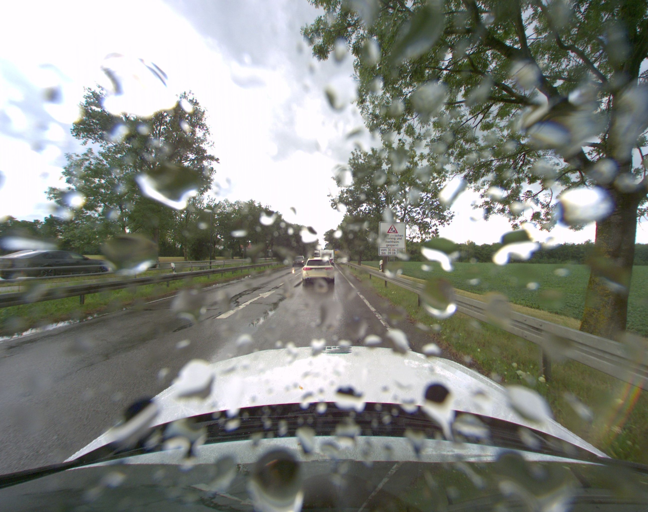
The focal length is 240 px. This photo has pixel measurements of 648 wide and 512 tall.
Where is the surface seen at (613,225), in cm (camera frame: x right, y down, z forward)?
(584, -59, 497)

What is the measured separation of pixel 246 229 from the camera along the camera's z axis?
48.7 m

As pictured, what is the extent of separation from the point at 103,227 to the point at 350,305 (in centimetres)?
2881

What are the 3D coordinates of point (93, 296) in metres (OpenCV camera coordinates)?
(-8.71, 1.52, 8.99)

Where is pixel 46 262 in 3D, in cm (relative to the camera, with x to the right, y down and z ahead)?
(-1475, 40, 1269)

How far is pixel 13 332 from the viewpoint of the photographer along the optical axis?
5.11 m

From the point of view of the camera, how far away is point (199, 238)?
159ft

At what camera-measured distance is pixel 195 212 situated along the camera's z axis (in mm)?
41204

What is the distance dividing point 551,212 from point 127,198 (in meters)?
34.4

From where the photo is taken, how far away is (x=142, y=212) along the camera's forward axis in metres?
27.2

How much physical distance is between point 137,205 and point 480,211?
1530 inches

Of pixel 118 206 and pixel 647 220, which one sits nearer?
pixel 647 220

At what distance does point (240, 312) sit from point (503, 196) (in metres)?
12.1

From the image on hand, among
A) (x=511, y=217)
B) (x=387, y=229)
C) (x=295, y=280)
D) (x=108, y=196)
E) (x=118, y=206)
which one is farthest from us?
(x=118, y=206)

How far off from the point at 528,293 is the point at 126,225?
39945 mm

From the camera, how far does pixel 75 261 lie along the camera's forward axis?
46.6 ft

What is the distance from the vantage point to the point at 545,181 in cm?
918

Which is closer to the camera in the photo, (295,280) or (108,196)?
(295,280)

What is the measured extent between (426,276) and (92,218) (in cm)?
3777

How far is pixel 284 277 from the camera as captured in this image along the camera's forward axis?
57.8 feet

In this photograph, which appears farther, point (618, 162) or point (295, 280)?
point (295, 280)

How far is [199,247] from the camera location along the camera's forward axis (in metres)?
49.4

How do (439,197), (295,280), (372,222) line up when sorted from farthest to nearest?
1. (372,222)
2. (439,197)
3. (295,280)
